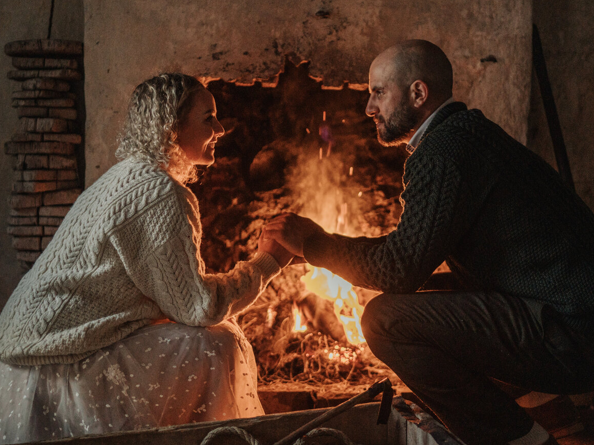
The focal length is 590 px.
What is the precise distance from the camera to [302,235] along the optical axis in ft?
8.73

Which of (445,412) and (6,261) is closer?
(445,412)

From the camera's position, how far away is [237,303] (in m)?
2.41

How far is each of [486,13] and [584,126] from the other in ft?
3.77

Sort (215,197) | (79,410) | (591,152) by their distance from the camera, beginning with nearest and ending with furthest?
(79,410), (215,197), (591,152)

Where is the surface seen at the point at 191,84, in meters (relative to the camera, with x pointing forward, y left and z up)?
(2.51, 0.45, 0.59)

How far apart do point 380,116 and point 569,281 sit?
1055 mm

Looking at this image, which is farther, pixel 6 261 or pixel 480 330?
pixel 6 261

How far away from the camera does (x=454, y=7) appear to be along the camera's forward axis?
3.44 meters

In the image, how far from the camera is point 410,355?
2.29 metres

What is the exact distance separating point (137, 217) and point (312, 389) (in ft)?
4.97

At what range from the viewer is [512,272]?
228cm

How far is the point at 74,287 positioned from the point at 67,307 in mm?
79

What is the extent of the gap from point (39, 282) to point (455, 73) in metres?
2.55

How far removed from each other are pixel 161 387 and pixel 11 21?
283 centimetres

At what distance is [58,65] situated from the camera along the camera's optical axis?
3621 millimetres

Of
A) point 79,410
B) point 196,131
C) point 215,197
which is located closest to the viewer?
point 79,410

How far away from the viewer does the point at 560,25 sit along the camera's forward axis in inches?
158

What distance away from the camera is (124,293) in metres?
2.23

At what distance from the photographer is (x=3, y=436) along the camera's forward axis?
84.8 inches

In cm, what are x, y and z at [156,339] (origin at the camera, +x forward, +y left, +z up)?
(225, 54, -45)

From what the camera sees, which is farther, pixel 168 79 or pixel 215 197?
pixel 215 197

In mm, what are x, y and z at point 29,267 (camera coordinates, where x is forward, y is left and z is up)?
(3815, 1759, -298)
